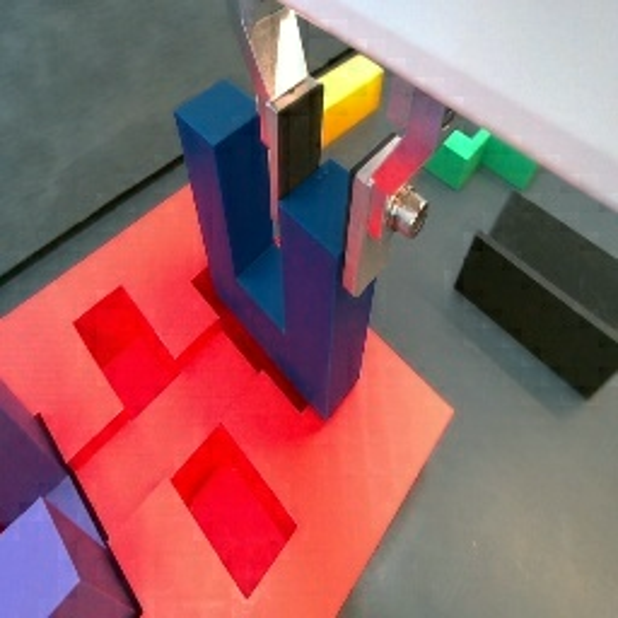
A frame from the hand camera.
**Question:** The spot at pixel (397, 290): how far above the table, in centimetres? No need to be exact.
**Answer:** about 0 centimetres

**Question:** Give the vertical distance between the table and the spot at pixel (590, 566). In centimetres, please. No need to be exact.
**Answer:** about 0 centimetres

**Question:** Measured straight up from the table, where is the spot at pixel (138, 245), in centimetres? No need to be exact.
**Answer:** about 5 centimetres

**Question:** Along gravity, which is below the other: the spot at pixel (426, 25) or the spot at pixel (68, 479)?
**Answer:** the spot at pixel (68, 479)

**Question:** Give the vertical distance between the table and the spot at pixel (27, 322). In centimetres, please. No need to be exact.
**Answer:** about 5 centimetres

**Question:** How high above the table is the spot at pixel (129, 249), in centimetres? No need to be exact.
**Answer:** about 5 centimetres

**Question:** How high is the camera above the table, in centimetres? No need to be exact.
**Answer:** about 25 centimetres

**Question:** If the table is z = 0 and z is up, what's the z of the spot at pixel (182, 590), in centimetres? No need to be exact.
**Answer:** about 5 centimetres

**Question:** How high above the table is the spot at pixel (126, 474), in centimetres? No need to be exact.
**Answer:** about 4 centimetres

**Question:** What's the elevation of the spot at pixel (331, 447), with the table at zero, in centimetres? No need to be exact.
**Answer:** about 5 centimetres

